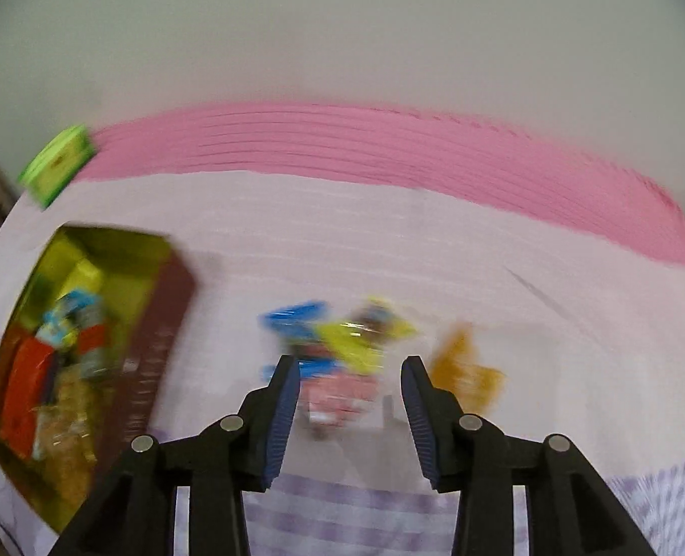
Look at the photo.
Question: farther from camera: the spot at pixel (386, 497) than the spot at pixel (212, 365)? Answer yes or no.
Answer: No

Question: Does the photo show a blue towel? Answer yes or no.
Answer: No

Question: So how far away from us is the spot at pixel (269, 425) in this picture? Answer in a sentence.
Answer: The camera is separated from the spot at pixel (269, 425) by 77 millimeters.

